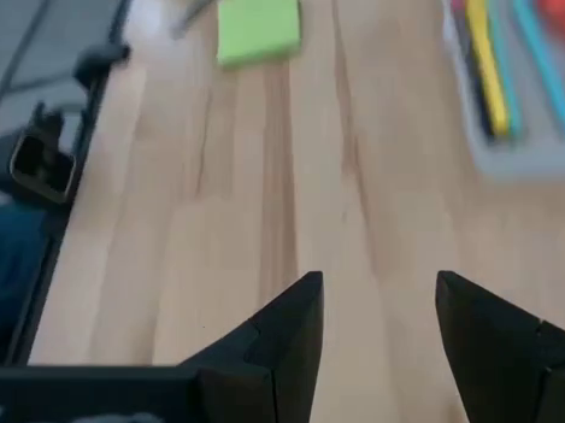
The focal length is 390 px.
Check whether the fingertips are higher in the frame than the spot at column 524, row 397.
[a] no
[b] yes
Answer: [b]
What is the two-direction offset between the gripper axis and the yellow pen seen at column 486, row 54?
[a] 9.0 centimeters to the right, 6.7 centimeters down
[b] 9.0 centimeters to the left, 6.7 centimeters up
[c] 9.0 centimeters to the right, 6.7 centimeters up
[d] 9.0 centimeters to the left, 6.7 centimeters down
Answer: [c]
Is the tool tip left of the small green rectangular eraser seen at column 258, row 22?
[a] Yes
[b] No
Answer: [b]
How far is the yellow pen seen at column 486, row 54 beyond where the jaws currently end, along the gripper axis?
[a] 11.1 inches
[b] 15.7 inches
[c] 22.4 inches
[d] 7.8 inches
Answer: [d]
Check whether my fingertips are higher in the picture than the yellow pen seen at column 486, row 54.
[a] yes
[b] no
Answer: [b]
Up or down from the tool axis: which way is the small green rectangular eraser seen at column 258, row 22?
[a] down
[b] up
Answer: [b]
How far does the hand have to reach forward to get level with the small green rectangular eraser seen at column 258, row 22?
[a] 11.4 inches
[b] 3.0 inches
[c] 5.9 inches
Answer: [a]
